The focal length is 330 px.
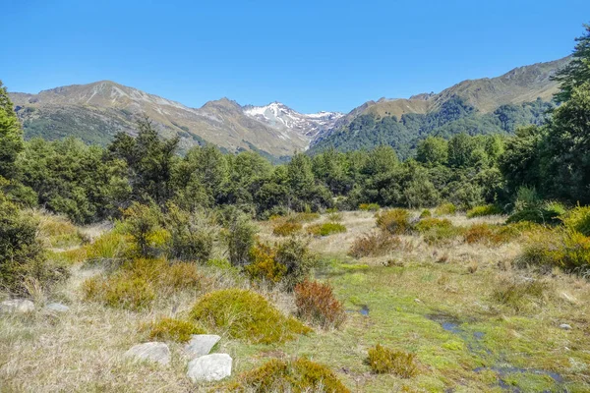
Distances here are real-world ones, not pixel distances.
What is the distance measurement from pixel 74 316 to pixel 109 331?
0.72m

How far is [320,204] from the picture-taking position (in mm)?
52031

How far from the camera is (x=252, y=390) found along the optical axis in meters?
3.23

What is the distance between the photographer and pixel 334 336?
5301 mm

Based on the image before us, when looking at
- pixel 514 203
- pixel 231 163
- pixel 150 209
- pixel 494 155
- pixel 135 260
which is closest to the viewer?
pixel 135 260

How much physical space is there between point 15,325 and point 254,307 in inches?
122

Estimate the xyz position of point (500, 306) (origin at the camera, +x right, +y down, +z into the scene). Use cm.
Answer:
(428, 229, 687)

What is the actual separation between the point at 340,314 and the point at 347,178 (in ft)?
189

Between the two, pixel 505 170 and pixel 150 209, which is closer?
pixel 150 209

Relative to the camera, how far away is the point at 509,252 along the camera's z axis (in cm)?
1007

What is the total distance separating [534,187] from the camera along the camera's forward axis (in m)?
17.4

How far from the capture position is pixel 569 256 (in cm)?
813

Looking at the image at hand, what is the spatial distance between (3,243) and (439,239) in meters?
13.1

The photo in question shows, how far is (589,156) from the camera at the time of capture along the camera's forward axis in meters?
12.4

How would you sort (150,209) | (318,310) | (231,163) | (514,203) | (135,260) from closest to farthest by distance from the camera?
(318,310)
(135,260)
(150,209)
(514,203)
(231,163)

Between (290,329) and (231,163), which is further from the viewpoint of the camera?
(231,163)

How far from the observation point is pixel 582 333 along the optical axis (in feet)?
17.2

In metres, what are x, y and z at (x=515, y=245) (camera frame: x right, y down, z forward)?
(7.16, 1.58, 10.68)

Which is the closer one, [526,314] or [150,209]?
[526,314]

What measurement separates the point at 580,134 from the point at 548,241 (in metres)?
6.87

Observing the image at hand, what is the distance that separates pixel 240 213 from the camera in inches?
382

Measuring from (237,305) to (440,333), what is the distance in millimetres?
3431

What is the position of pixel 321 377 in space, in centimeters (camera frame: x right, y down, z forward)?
(26, 184, 334)
